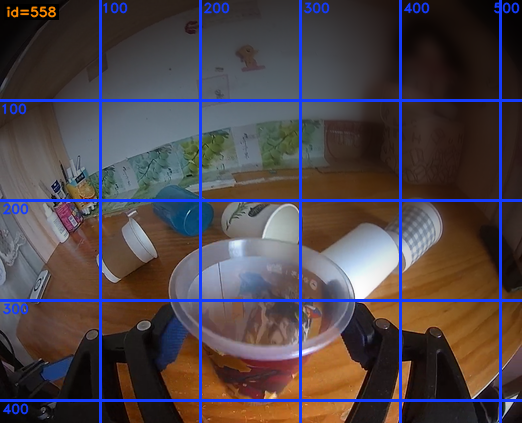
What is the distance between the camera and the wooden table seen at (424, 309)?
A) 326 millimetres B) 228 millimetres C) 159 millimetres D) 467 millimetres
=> C) 159 millimetres
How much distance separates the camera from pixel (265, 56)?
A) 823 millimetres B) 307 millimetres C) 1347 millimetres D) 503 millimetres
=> B) 307 millimetres
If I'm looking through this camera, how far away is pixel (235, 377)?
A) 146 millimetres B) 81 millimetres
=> B) 81 millimetres
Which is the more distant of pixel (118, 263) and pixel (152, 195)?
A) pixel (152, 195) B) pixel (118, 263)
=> A) pixel (152, 195)
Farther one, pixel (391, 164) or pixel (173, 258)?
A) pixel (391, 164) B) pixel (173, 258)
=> A) pixel (391, 164)
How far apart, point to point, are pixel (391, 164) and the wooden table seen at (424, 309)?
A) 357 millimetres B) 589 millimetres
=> A) 357 millimetres
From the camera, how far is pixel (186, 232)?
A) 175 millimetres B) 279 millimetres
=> B) 279 millimetres
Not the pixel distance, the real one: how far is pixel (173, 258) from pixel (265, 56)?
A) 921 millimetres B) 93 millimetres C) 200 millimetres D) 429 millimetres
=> D) 429 millimetres
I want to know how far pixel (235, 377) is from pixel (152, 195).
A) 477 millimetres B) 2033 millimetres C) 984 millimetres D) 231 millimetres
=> A) 477 millimetres
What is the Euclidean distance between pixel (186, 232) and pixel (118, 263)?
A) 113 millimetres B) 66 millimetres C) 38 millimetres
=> A) 113 millimetres
